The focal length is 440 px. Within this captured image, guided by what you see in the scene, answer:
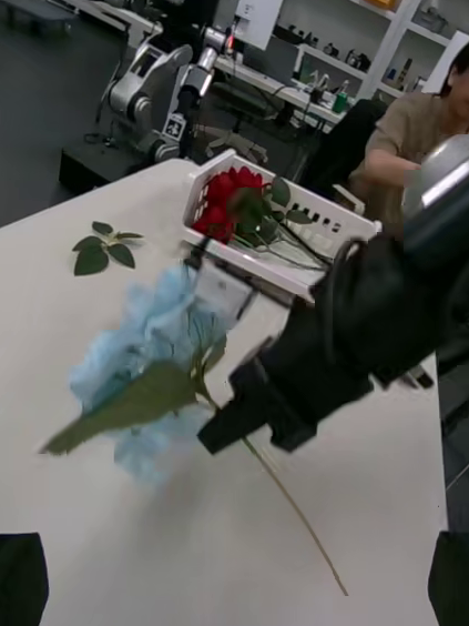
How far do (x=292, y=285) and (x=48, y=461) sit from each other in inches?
19.31

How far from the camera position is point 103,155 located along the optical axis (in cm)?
242.5

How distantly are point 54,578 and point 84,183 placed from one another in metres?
2.255

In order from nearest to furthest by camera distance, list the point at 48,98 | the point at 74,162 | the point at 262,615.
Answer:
1. the point at 262,615
2. the point at 74,162
3. the point at 48,98

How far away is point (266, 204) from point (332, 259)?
205 mm

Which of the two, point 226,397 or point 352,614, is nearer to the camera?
point 352,614

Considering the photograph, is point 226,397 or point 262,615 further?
point 226,397

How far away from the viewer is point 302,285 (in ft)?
2.499

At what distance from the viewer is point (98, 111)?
3.458 metres

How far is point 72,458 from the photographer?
414 mm

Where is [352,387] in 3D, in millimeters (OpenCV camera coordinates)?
(76, 48, 278)

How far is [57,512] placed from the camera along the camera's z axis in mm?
371

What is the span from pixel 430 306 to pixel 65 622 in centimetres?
34.0

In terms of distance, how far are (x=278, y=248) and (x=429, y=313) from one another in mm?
677

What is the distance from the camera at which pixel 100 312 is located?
59.0 cm

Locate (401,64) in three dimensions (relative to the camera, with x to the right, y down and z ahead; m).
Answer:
(1.909, -2.829, 4.992)

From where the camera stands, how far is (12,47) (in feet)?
13.258

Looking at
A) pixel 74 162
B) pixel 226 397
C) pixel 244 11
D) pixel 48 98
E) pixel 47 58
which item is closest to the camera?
pixel 226 397

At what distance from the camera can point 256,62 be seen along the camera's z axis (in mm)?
2949

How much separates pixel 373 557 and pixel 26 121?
3276 mm

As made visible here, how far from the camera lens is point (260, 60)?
2.933m

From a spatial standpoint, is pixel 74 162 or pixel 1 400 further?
pixel 74 162

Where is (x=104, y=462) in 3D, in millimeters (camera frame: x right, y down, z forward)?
(-128, 147, 424)
